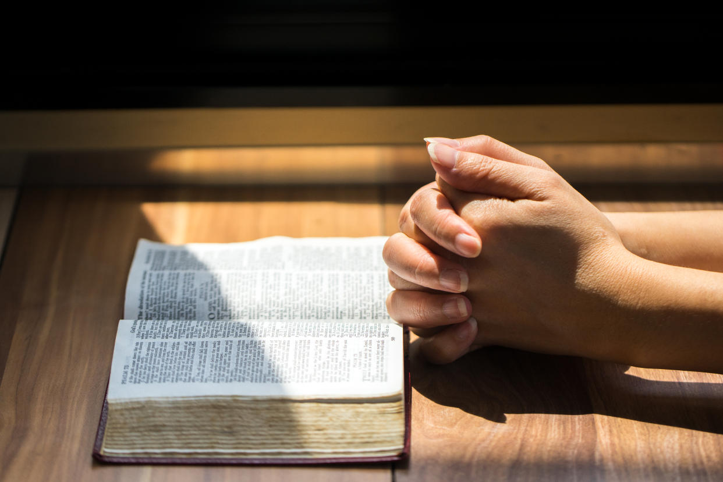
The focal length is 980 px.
Camera distance of the open book seen at (256, 356)?
49.3cm
